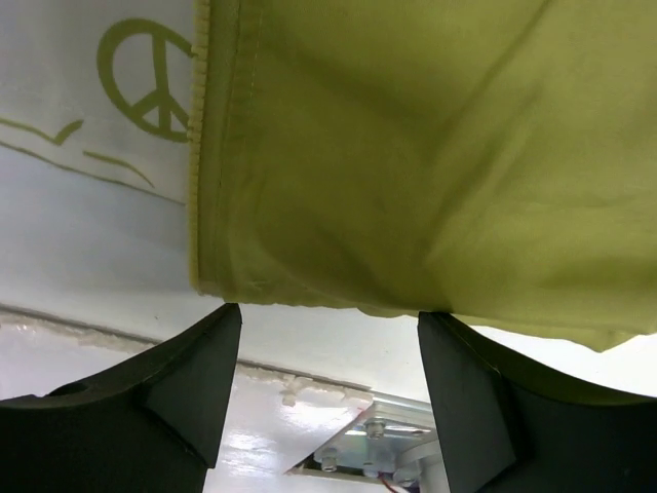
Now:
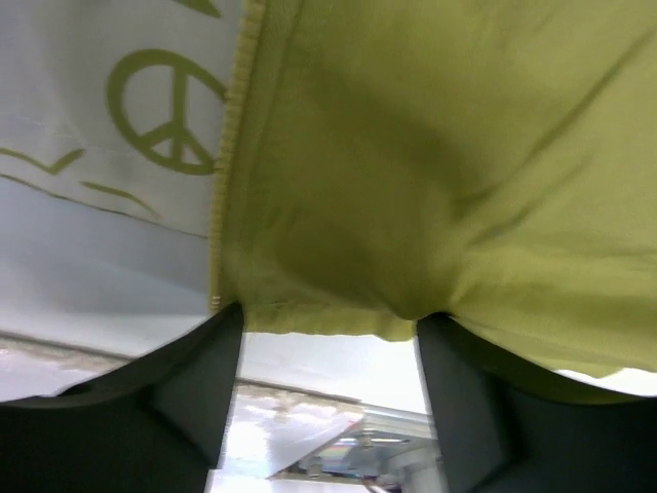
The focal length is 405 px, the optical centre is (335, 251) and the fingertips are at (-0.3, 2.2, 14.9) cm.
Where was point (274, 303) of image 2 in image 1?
[255, 281]
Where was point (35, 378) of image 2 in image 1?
[58, 353]
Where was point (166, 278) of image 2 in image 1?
[166, 251]
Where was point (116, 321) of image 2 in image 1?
[125, 299]
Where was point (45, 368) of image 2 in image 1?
[67, 343]
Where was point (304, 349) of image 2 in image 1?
[305, 331]
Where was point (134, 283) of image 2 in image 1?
[138, 257]
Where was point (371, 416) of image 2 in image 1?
[380, 404]
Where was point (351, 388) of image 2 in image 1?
[358, 374]
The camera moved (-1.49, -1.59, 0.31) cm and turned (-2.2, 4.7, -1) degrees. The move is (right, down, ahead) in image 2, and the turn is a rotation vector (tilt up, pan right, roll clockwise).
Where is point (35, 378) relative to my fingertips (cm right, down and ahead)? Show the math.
Same point in image 1: (58, 353)
Lens distortion: small
Without the rotation = (58, 353) rotated by (2.2, -4.7, 1) degrees = (7, 337)
Disparity in y = 337 − 378 = -41 px
Pixels from centre = 337 − 251 = 86 px
Depth = (focal length × move down − pixels from centre × move ahead) / disparity = (405 × (-1.59) − 86 × 0.31) / (-41) = (-643.95 − 26.66) / (-41) = -670.61 / (-41) = 16.4 cm
Right of the camera ≈ -12.4 cm
Down from the camera ≈ 5.2 cm
Offset = (right, down, depth) − fingertips = (-12.4, 5.2, 16.4) − (-0.3, 2.2, 14.9) = (-12.1, 3.0, 1.5) cm
Between the fingers? no
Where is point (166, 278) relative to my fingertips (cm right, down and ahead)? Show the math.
Same point in image 1: (166, 251)
Lens distortion: small
Without the rotation = (166, 251) rotated by (2.2, -4.7, 1) degrees = (126, 232)
Disparity in y = 232 − 278 = -46 px
Pixels from centre = 232 − 251 = -19 px
Depth = (focal length × move down − pixels from centre × move ahead) / disparity = (405 × (-1.59) − (-19) × 0.31) / (-46) = (-643.95 − (-5.89)) / (-46) = -638.06 / (-46) = 13.9 cm
Right of the camera = (x − centre x) × depth / focal length = (166 − 335) × 13.9 / 405 = -5.8 cm
Down from the camera = (y − centre y) × depth / focal length = (278 − 251) × 13.9 / 405 = 0.9 cm
Offset = (right, down, depth) − fingertips = (-5.8, 0.9, 13.9) − (-0.3, 2.2, 14.9) = (-5.5, -1.3, -1.0) cm
Between the fingers? no
